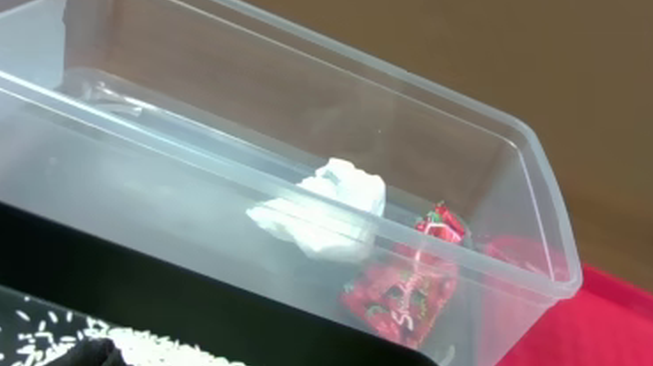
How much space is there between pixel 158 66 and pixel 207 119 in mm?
50

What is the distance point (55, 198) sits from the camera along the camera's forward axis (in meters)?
0.277

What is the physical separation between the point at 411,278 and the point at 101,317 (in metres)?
0.148

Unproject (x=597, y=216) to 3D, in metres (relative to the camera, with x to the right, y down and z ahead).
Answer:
(0.281, 0.035, 0.565)

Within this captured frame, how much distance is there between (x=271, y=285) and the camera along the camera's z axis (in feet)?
0.914

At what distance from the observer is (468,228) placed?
0.427 meters

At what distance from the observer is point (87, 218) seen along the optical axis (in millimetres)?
279

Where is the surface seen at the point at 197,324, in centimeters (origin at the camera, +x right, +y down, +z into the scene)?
(-6.0, 6.7, 28.4)

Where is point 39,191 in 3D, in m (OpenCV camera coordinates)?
(-0.127, 0.004, 0.277)

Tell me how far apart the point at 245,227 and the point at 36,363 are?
0.103m

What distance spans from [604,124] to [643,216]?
0.119 meters

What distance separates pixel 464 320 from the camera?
0.880ft

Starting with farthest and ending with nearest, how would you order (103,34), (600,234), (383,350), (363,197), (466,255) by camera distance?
(600,234), (103,34), (363,197), (383,350), (466,255)

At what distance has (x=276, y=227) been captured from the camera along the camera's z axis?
259mm

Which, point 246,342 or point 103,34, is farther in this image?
point 103,34

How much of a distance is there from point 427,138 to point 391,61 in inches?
7.79

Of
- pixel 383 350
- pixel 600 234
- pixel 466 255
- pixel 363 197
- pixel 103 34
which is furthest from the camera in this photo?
pixel 600 234

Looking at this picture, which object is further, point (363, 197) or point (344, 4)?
point (344, 4)

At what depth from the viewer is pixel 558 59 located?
21.80 inches

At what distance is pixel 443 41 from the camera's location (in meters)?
0.567

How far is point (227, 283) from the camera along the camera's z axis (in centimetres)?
27.3

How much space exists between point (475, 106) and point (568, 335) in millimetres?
174

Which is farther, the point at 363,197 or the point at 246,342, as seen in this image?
the point at 363,197
